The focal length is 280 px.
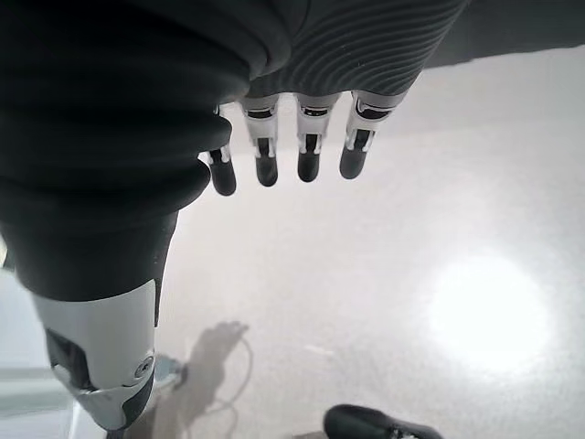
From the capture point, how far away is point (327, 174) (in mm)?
676

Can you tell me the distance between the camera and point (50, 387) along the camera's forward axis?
43.1 cm
